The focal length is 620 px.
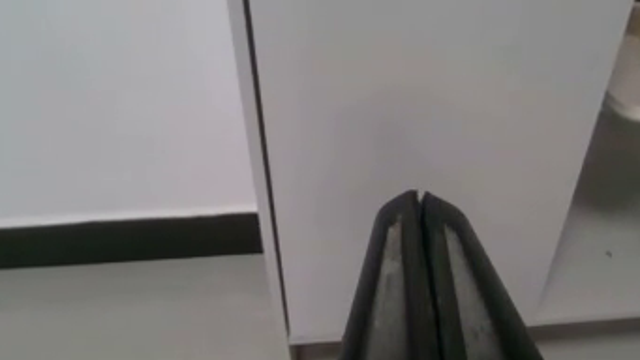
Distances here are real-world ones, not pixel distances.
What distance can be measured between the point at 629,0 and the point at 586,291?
0.317m

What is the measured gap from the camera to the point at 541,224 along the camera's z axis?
0.462 metres

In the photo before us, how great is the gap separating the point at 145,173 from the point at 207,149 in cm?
8.2

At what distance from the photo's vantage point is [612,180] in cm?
70.1

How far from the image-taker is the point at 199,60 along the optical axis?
25.78 inches

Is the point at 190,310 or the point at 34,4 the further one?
the point at 190,310

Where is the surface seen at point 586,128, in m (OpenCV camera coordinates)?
(0.180, -0.035, 0.408)

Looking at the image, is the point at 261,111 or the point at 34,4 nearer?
the point at 261,111

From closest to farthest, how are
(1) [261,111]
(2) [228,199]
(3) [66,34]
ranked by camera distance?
(1) [261,111]
(3) [66,34]
(2) [228,199]

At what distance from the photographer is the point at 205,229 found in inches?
30.84

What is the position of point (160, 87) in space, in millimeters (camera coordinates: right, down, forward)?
(-165, -95, 671)

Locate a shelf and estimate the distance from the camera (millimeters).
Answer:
(639, 261), 604 millimeters

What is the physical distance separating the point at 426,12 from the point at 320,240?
18.3 centimetres

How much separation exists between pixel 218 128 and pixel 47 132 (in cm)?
18.1

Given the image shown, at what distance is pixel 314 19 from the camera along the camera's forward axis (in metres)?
0.349

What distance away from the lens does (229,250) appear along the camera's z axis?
2.633ft

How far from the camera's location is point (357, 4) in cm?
34.6

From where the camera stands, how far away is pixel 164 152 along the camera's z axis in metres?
0.721
